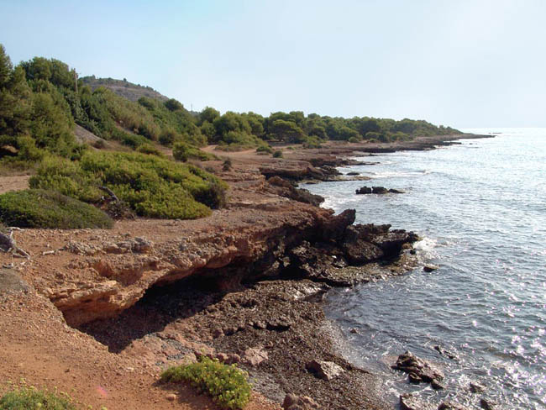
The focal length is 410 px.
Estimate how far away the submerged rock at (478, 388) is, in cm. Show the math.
Edge pixels: (469, 386), (484, 390)
Physical size: about 34.6 cm
Apparent size = sqrt((484 - 469)^2 + (390 - 386)^2) = 16 px
Depth = focal length * physical size / apparent size = 410 * 34.6 / 16 = 886.6 cm
